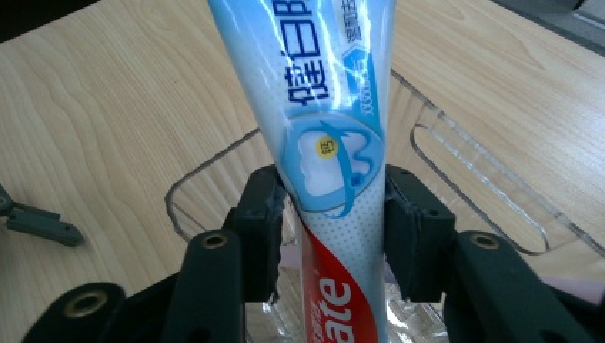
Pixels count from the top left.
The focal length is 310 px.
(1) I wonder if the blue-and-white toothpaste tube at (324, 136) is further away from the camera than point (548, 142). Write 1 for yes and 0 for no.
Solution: 0
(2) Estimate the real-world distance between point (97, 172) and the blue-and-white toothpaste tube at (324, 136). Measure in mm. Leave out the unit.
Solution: 236
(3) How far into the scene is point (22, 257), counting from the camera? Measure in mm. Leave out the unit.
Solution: 209
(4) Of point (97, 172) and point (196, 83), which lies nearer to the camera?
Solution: point (97, 172)
